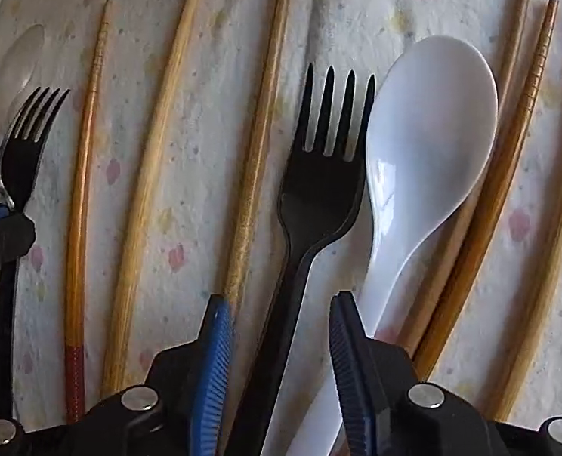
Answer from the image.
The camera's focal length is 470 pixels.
Range to the white spoon near (418, 146)?

Around 13.5 cm.

What depth does the camera see pixel (315, 413) at?

I'd say 14.2 cm.

Say whether pixel (466, 380) sits closer to the lens than pixel (353, 390) does. Reply YES or NO.

NO

